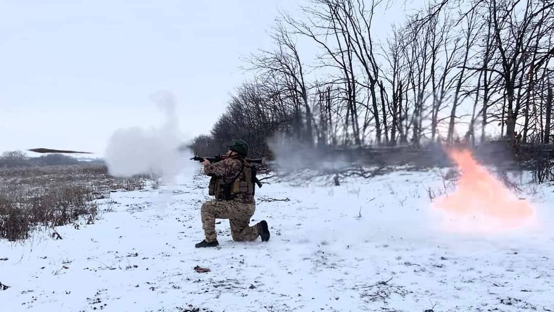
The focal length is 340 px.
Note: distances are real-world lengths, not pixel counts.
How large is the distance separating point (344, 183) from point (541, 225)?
12.6 ft

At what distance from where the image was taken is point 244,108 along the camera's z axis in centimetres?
1589

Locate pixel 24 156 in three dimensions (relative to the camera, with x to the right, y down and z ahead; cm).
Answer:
(-2191, 2, 2973)

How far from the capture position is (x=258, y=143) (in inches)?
379

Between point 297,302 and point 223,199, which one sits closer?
point 297,302

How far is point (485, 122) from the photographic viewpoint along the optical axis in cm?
391

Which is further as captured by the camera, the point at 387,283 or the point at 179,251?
the point at 179,251

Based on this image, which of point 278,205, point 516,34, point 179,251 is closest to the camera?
point 516,34

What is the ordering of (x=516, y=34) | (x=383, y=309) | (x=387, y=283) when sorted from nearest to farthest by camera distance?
(x=383, y=309) → (x=387, y=283) → (x=516, y=34)

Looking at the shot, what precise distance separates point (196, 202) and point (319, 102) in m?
8.41

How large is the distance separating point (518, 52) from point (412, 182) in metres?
4.35

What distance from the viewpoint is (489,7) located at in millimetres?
5574

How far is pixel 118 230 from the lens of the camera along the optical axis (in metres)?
8.18

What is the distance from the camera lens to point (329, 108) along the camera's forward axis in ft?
18.6

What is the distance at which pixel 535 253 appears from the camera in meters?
4.93

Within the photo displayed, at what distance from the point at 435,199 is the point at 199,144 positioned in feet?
23.0

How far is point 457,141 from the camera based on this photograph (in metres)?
4.71

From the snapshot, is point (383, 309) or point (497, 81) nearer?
point (383, 309)

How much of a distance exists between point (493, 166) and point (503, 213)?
2.19m

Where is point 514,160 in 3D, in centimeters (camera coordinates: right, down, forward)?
(362, 7, 522)

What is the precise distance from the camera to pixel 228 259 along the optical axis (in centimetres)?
551

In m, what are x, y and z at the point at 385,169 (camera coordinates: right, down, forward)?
(1.86, 0.22, 5.88)

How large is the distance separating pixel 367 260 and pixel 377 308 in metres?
1.69
